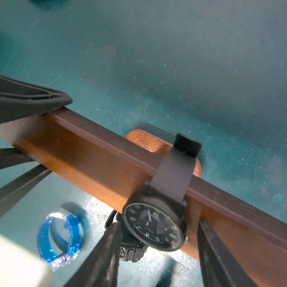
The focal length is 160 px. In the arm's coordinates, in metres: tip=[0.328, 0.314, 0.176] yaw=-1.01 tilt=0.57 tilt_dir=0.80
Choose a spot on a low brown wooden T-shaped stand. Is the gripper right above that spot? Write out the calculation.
Low brown wooden T-shaped stand: at (84, 153)
Where the gripper would land: (173, 183)
Offset right in the picture ≈ -0.054 m
Offset up in the picture ≈ 0.042 m
Picture right, in the arm's axes = (cos(yaw), sin(yaw)) = (cos(-1.01), sin(-1.01)) = (0.532, -0.847)
Picture up, in the arm's axes = (-sin(yaw), cos(yaw)) = (0.847, 0.532)
Move = offset right × picture right + offset up × picture up = -0.054 × (0.532, -0.847) + 0.042 × (0.847, 0.532) = (0.007, 0.068) m
Target = tip + move = (0.328, 0.314) + (0.007, 0.068) = (0.335, 0.382) m
Distance to move = √(0.007² + 0.068²) = 0.068 m
Lined up (within 0.02 m)? 0.068 ≥ 0.02, so no
